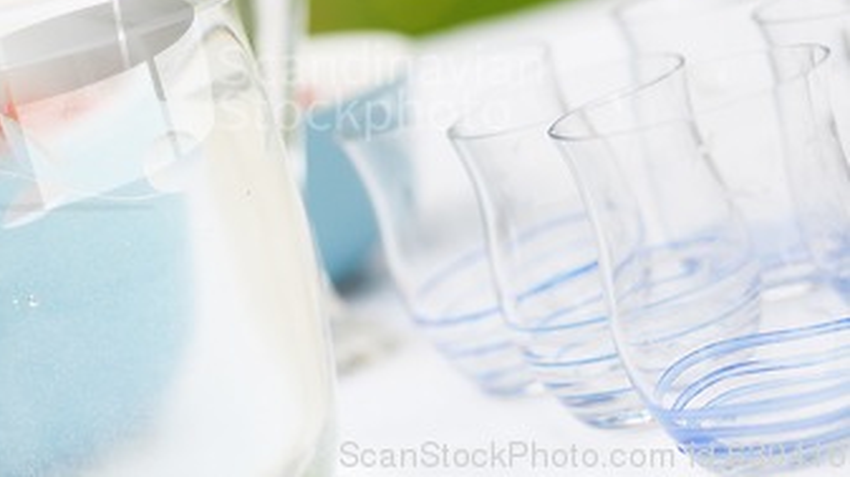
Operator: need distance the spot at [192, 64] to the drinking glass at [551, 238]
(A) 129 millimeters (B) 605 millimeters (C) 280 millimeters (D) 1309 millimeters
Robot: A
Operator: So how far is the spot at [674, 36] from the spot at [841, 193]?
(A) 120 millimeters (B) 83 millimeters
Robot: A
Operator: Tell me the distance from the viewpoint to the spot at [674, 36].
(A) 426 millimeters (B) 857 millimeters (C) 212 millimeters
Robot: B
